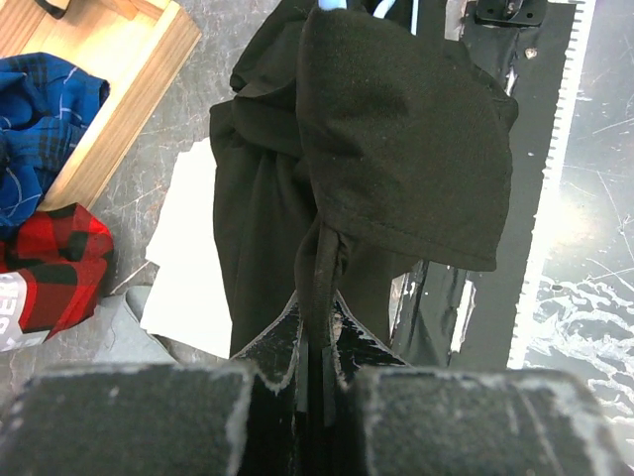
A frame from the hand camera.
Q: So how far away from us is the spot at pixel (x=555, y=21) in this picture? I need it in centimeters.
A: about 40.8cm
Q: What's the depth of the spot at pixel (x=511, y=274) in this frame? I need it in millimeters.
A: about 387mm
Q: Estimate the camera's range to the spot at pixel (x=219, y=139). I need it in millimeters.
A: about 422mm
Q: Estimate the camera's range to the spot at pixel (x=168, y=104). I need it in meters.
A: about 0.481m
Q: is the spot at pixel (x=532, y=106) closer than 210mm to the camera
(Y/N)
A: N
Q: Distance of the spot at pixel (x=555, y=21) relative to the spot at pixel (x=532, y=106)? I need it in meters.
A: about 0.098m
